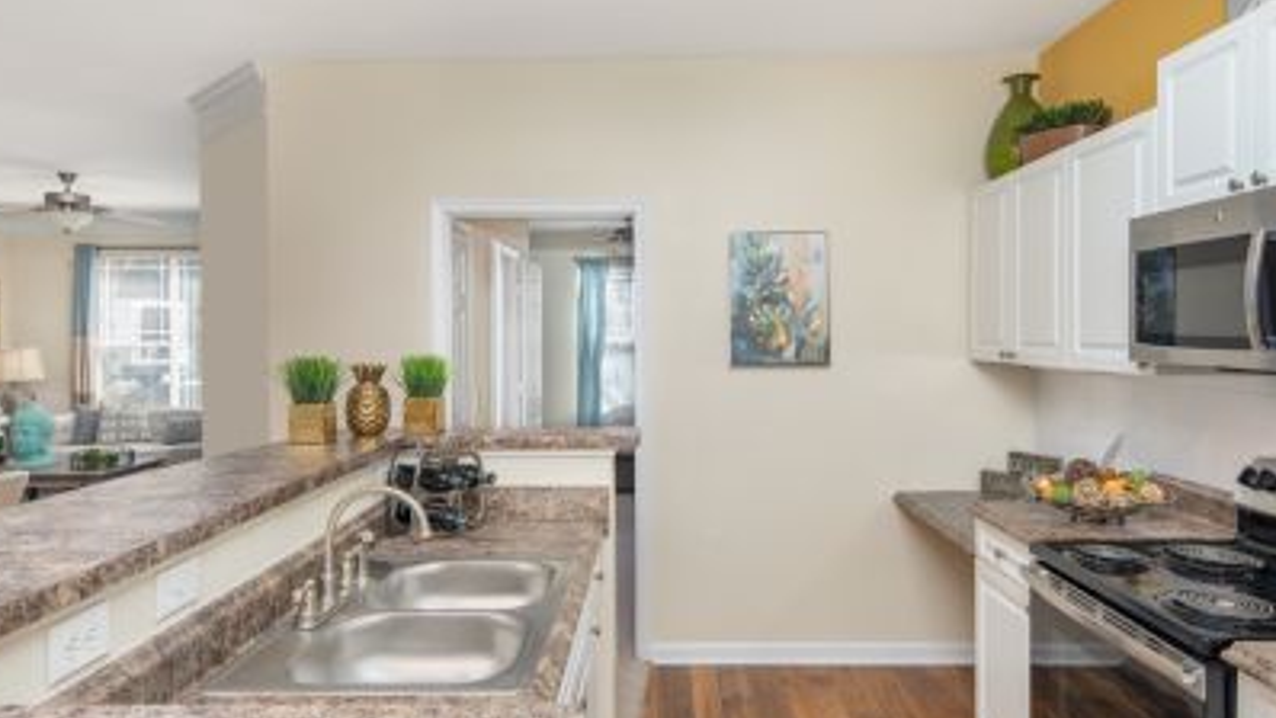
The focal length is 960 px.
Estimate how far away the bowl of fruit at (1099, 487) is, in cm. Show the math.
Edges: (1037, 477), (1164, 504)
Physical span ≈ 37.3 cm
Apparent span = √((1164 − 1037)² + (504 − 477)²) = 130 px
Depth = focal length × physical span / apparent span = 960 × 37.3 / 130 = 275.4 cm
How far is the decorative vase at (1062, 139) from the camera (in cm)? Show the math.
Edges: (1019, 153), (1097, 127)
Physical span ≈ 28.4 cm
Apparent span = √((1097 − 1019)² + (153 − 127)²) = 82 px
Depth = focal length × physical span / apparent span = 960 × 28.4 / 82 = 332.5 cm
